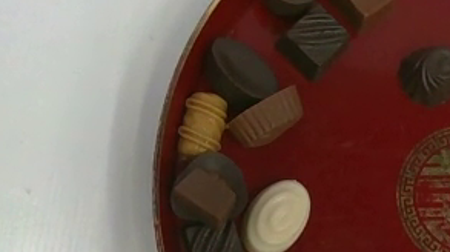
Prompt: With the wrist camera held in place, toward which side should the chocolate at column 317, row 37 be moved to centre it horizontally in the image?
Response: left

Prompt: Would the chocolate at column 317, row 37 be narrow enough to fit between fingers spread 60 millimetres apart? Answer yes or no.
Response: yes

